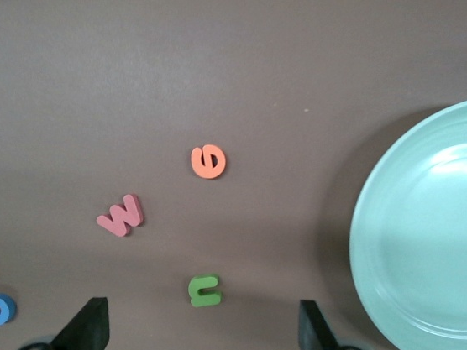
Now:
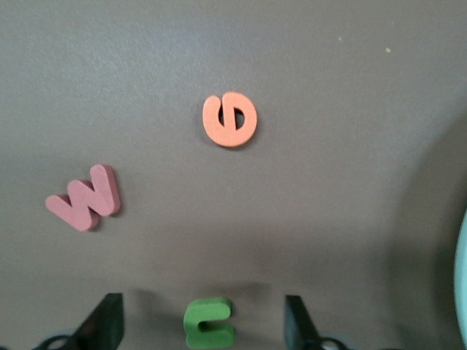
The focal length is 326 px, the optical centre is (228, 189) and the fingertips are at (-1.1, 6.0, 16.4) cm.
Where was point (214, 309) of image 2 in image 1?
[207, 281]
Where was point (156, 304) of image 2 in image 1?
[170, 279]
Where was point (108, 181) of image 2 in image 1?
[135, 204]
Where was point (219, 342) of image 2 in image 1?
[212, 301]
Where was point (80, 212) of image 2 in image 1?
[118, 225]
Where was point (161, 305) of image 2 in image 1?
[174, 280]
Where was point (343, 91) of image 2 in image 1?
[280, 137]
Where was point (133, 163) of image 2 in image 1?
[149, 191]
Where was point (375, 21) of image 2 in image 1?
[297, 92]
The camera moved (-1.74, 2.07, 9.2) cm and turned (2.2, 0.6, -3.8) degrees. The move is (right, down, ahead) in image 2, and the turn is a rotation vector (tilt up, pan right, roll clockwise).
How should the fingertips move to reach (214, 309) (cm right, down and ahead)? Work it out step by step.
In image 1: (207, 281)
Lens distortion: small
Without the rotation = (207, 281) rotated by (-2.2, -0.6, 3.8) degrees = (197, 293)
Disparity in x = 197 - 214 = -17 px
Pixels from centre = 197 - 228 = -31 px
Depth = (focal length × move right - pixels from centre × move ahead) / disparity = (326 × (-1.74) - (-31) × 9.2) / (-17) = (-567.24 - (-285.2)) / (-17) = -282.04 / (-17) = 16.6 cm
Right of the camera = (x - centre x) × depth / focal length = (214 - 228) × 16.6 / 326 = -0.7 cm
Down from the camera = (y - centre y) × depth / focal length = (309 - 189) × 16.6 / 326 = 6.1 cm
Offset = (right, down, depth) - fingertips = (-0.7, 6.1, 16.6) - (-1.1, 6.0, 16.4) = (0.4, 0.1, 0.2) cm
Would the fingertips close on that exact spot? yes
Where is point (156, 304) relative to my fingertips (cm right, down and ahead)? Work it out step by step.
In image 1: (170, 279)
Lens distortion: small
Without the rotation = (170, 279) rotated by (-2.2, -0.6, 3.8) degrees = (159, 289)
Disparity in y = 289 - 304 = -15 px
Pixels from centre = 289 - 189 = 100 px
Depth = (focal length × move down - pixels from centre × move ahead) / disparity = (326 × 2.07 - 100 × 9.2) / (-15) = (674.82 - 920) / (-15) = -245.18 / (-15) = 16.3 cm
Right of the camera = (x - centre x) × depth / focal length = (156 - 228) × 16.3 / 326 = -3.6 cm
Down from the camera = (y - centre y) × depth / focal length = (304 - 189) × 16.3 / 326 = 5.8 cm
Offset = (right, down, depth) - fingertips = (-3.6, 5.8, 16.3) - (-1.1, 6.0, 16.4) = (-2.5, -0.2, -0.1) cm
Would the fingertips close on that exact spot? maybe
